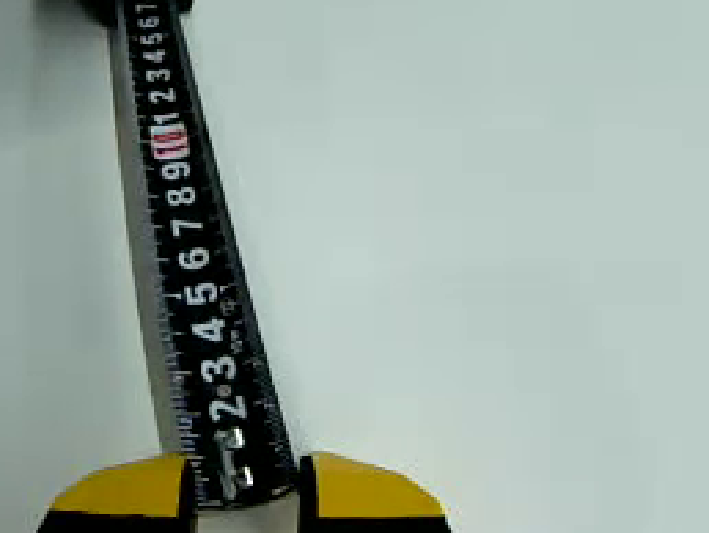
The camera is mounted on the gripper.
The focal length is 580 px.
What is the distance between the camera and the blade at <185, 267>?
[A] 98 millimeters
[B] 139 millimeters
B
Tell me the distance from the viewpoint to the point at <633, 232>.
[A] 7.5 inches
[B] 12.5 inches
A
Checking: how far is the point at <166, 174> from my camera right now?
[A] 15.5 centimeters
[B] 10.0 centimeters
A
